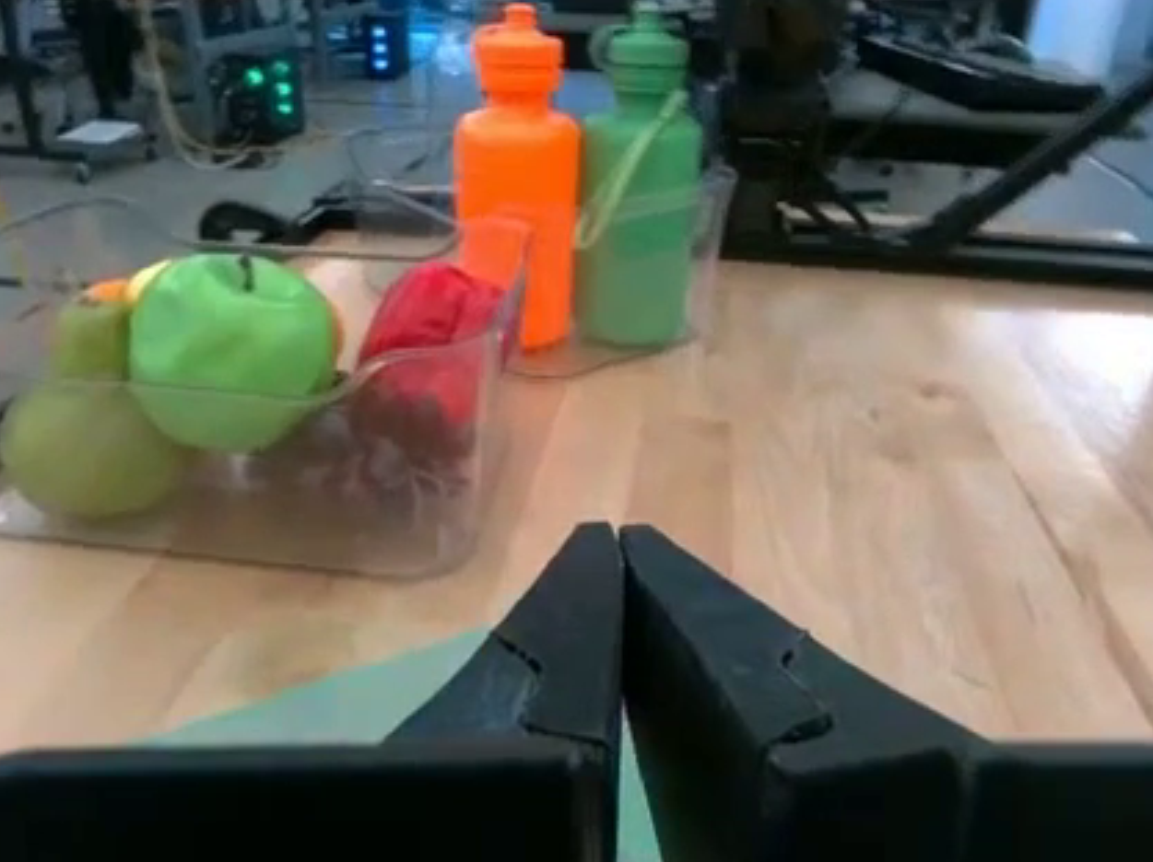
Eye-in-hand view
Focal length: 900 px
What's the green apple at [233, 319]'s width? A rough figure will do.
Something like 7 cm.
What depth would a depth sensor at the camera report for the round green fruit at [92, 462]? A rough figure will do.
About 34 cm.
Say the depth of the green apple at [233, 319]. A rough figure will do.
Roughly 32 cm.
